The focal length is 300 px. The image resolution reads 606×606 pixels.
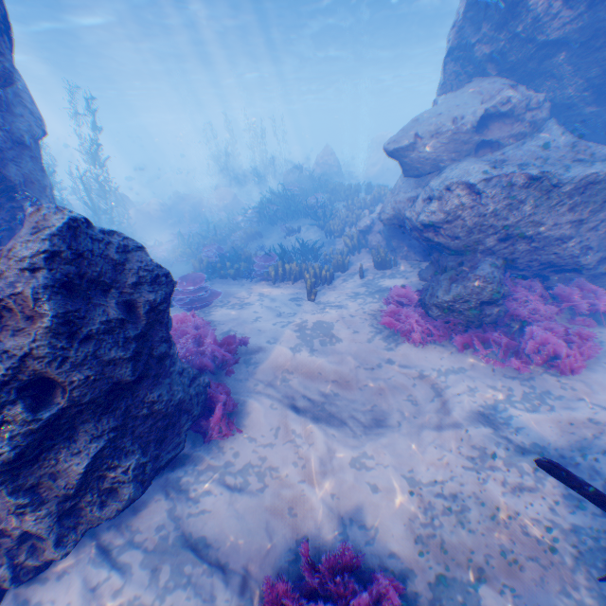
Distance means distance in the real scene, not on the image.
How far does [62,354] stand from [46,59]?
35.2 meters

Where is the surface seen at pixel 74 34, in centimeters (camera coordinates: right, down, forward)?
(-1584, -1859, 2098)

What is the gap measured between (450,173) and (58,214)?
8082 mm

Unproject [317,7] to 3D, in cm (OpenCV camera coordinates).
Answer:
(97, -1947, 1994)

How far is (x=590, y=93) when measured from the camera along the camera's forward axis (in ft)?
25.3

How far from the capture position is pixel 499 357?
6605 millimetres

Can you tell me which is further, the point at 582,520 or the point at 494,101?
the point at 494,101

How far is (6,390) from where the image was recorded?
294cm

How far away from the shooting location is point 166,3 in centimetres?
1798

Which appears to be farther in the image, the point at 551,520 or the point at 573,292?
the point at 573,292

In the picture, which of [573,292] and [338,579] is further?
[573,292]

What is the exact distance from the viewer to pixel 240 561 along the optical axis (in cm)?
393

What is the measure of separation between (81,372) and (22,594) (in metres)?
2.74

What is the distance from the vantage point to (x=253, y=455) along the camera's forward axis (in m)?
5.08

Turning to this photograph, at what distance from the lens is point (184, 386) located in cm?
486

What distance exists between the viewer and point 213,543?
13.4 ft

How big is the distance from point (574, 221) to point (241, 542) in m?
8.86

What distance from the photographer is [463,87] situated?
352 inches

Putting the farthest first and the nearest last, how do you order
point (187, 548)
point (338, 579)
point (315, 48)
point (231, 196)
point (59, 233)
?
point (315, 48) > point (231, 196) > point (187, 548) > point (338, 579) > point (59, 233)

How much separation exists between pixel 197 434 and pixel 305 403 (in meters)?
2.02

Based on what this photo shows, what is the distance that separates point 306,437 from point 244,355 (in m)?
2.39

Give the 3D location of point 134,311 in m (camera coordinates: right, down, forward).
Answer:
(-2.15, 0.12, 3.88)

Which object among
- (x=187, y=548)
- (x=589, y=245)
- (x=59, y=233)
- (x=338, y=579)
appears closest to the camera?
(x=59, y=233)
